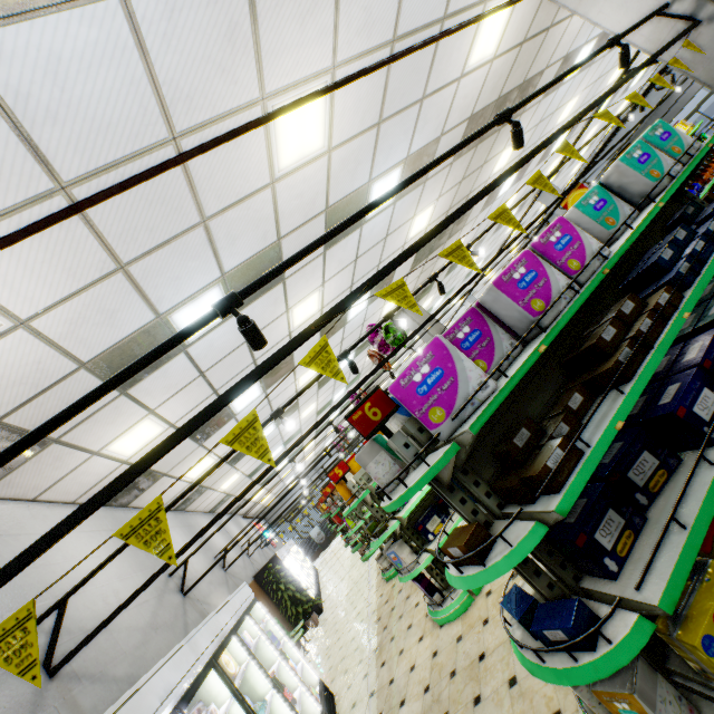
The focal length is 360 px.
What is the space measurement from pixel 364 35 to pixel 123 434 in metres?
5.81

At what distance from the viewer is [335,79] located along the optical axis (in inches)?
142

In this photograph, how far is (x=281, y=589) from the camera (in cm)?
1045

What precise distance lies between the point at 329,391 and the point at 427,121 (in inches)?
387

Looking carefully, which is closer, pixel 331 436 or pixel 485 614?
pixel 485 614

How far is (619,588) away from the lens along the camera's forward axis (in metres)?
1.96

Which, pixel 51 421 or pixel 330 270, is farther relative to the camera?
pixel 330 270

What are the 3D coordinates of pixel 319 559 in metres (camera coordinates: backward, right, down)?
(-24.11, -2.52, 13.67)

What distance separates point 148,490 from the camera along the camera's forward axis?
7410 millimetres

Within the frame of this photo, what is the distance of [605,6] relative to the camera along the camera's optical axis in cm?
485

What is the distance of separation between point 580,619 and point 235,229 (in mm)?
4369

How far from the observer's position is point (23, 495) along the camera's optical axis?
4.55 metres

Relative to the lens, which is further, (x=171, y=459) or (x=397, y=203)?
(x=171, y=459)

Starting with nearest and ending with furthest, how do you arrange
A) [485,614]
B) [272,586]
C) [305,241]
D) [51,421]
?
[51,421]
[485,614]
[305,241]
[272,586]

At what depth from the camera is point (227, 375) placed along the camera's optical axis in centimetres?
639

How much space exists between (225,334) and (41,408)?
7.55ft

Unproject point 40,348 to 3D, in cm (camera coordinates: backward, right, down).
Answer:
(-326, -289, -8)

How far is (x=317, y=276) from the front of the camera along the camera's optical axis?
20.7 ft

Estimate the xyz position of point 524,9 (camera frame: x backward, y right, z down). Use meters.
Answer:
(-5.27, 2.48, -5.13)

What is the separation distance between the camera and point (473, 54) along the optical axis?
16.7 feet

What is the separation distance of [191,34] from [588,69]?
459 inches

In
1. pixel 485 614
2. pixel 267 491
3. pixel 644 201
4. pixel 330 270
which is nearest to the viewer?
pixel 644 201

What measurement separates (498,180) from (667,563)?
8.60 feet
